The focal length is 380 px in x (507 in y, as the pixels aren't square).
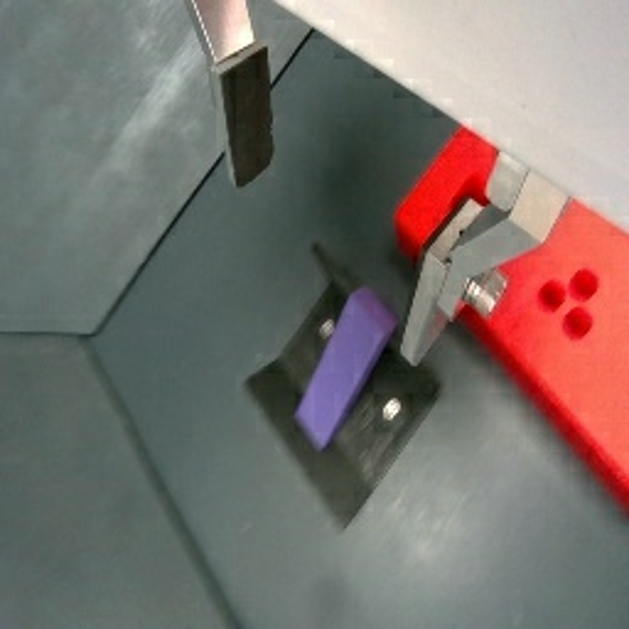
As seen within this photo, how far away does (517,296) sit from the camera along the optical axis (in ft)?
0.869

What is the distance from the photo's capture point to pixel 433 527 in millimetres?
300

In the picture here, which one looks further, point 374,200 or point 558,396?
point 374,200

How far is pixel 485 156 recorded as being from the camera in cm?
28.8

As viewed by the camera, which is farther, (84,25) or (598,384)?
(84,25)

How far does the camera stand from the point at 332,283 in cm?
34.9

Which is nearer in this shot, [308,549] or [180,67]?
[308,549]

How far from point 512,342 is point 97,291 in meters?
0.398

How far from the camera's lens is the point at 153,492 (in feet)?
1.183

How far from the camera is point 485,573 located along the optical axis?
28.5cm

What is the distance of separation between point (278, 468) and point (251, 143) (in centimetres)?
24.4

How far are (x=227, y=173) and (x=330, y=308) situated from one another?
0.167m

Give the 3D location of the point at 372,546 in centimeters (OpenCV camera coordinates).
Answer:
(5.3, 14.2, 31.0)

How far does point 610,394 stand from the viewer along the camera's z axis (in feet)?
0.786

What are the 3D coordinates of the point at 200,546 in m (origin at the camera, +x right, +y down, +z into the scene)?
(-0.099, 0.161, 0.352)

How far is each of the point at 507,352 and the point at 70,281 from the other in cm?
41.7

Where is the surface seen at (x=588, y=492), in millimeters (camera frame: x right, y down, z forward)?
(204, 97, 275)

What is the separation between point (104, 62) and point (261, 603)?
0.402 metres

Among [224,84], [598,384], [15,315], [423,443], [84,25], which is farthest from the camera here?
[15,315]

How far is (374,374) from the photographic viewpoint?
32.5cm

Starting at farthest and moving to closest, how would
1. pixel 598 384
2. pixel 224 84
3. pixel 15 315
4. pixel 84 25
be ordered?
pixel 15 315, pixel 84 25, pixel 598 384, pixel 224 84

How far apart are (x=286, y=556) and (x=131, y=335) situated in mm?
238

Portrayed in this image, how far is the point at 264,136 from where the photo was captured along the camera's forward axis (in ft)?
0.514
